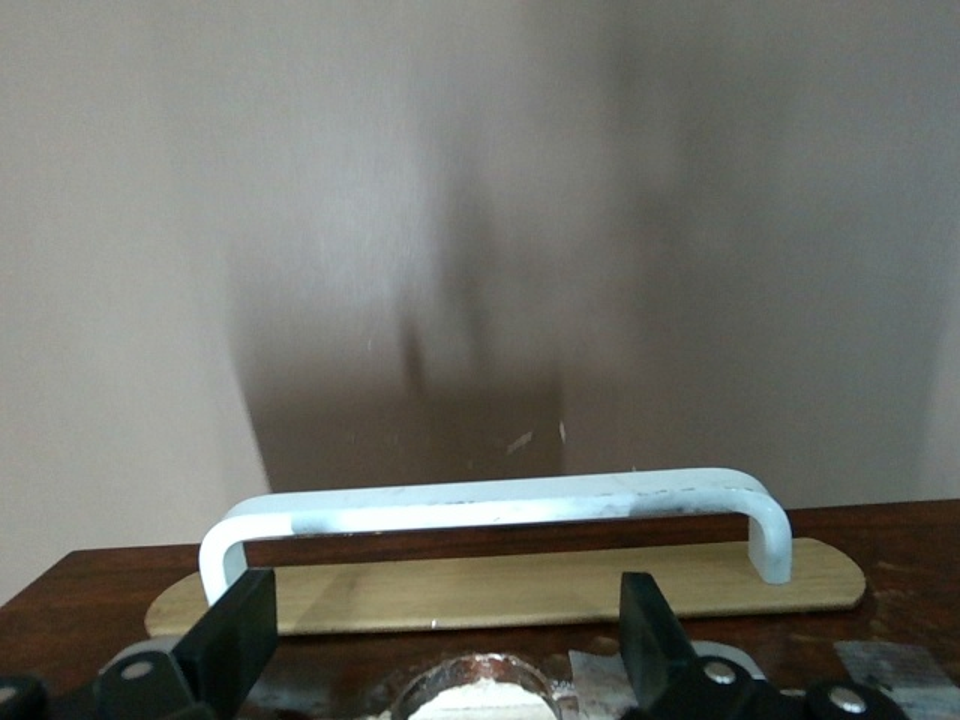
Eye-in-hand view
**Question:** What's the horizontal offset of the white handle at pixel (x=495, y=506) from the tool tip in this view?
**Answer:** Right by 0.013 m

